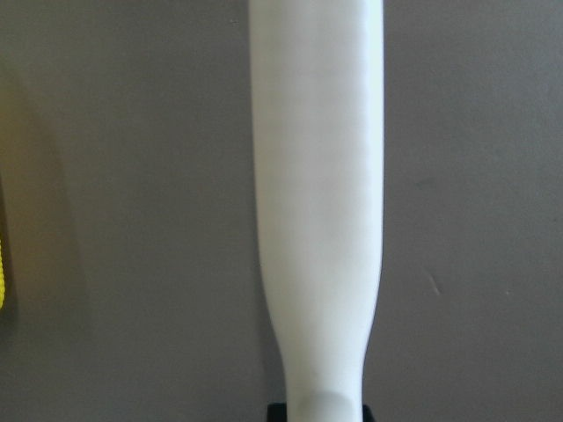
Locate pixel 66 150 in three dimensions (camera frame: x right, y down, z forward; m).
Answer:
(-0.146, -0.040, 0.275)

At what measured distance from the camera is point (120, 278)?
0.28 meters

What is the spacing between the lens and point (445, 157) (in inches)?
10.08

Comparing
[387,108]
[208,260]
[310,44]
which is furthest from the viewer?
[208,260]

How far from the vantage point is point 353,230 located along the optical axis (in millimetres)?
114

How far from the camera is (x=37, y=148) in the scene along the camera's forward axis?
276mm

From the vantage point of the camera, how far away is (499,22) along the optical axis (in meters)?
0.24

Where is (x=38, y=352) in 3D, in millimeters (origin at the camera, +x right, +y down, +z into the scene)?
(-179, 105, 297)

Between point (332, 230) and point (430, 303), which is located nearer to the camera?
point (332, 230)

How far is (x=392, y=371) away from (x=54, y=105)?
0.29 m

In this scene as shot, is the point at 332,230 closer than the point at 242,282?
Yes

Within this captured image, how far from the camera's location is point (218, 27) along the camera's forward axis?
25.6 cm

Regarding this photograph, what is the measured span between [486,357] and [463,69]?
187 millimetres

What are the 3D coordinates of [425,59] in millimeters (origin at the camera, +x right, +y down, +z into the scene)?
(87, -92, 249)

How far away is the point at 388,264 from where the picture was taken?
26.8 cm

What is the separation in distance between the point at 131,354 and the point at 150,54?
0.21 m

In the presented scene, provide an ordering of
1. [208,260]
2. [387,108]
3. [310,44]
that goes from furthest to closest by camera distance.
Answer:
1. [208,260]
2. [387,108]
3. [310,44]

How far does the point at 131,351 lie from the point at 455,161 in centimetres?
25.6

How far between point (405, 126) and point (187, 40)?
0.15 meters

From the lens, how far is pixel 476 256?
26.3 centimetres

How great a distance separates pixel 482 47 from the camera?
9.66 inches

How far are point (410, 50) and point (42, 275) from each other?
29.1cm

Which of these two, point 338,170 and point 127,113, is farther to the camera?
point 127,113
